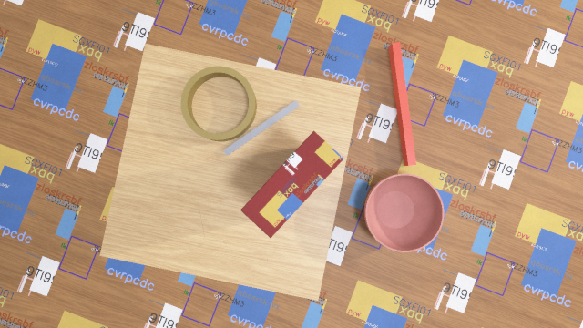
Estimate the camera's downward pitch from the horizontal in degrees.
89°
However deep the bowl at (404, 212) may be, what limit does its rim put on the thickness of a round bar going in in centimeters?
8.8 cm
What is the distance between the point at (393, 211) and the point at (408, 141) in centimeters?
9.1 cm
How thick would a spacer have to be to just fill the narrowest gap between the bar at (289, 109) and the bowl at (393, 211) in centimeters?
13.8 cm
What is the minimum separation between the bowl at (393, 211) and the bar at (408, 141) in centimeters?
1.4 cm
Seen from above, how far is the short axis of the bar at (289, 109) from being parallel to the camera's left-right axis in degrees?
56°
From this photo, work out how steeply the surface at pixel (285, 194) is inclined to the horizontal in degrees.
0°
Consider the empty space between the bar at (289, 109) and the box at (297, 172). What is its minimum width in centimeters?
4.7 cm
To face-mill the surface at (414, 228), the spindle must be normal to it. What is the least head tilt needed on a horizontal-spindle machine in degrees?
44°
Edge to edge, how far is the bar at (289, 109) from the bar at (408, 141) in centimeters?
12.4 cm
